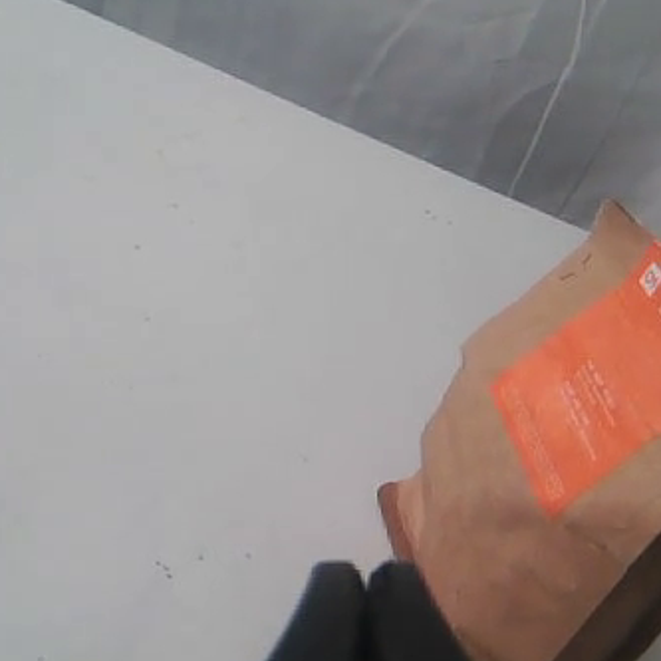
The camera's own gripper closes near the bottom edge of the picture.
Q: what's the side-to-side gap from the fingers to the brown paper bag @ 604,435
Tell me briefly.
A: Something like 84 mm right.
Q: The brown paper bag @ 604,435 — how far ahead of the fingertips along the approach axis? Tell me briefly.
A: Around 205 mm to go.
